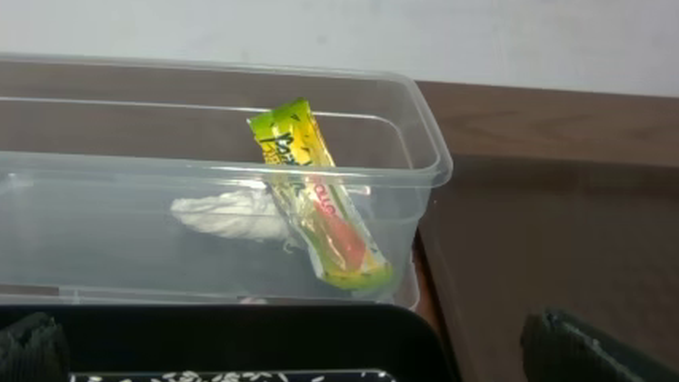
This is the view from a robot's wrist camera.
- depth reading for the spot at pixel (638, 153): 0.525 meters.
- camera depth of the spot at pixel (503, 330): 0.319 meters.
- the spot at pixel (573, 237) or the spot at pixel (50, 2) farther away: The spot at pixel (50, 2).
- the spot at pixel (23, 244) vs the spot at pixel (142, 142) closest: The spot at pixel (23, 244).
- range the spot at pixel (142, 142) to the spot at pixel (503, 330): 0.284 meters.
